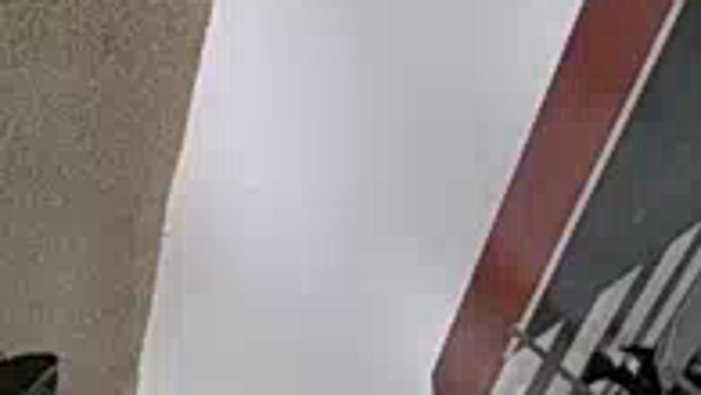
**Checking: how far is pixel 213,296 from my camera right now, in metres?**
It's 0.46 metres away.

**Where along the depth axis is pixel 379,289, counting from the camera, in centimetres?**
60 centimetres, roughly.

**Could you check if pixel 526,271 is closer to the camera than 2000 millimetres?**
No.

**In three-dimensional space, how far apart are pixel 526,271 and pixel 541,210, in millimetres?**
roughly 396 millimetres

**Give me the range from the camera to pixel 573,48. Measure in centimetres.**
That's 262 centimetres.

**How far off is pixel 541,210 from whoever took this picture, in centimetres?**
It's about 322 centimetres away.

